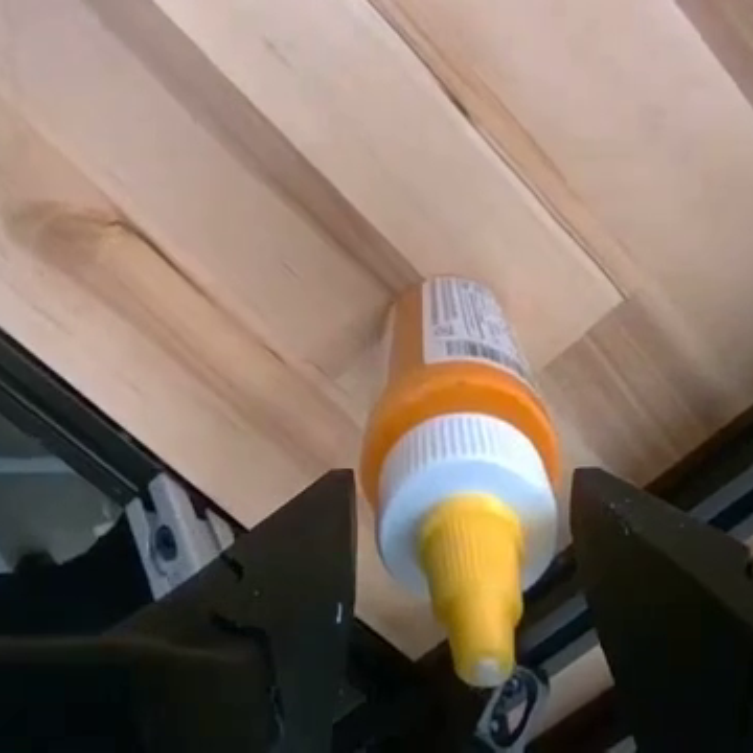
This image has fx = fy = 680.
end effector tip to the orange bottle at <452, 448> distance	0.017 metres.
